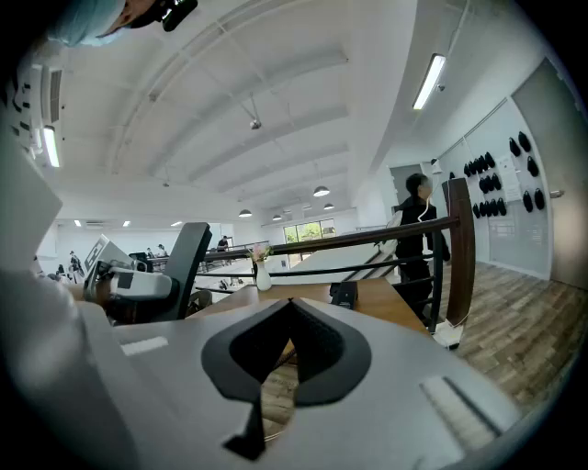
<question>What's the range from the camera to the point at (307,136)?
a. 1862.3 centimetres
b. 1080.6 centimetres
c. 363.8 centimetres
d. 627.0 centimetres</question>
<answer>c. 363.8 centimetres</answer>
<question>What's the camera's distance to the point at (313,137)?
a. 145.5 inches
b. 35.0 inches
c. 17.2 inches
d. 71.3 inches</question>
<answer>a. 145.5 inches</answer>
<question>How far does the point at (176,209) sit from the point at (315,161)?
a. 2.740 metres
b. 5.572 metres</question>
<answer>b. 5.572 metres</answer>
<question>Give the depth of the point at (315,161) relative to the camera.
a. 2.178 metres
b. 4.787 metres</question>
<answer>b. 4.787 metres</answer>
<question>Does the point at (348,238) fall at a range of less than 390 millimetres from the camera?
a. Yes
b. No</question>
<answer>b. No</answer>
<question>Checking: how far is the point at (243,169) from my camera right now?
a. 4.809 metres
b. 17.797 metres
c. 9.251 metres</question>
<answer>a. 4.809 metres</answer>
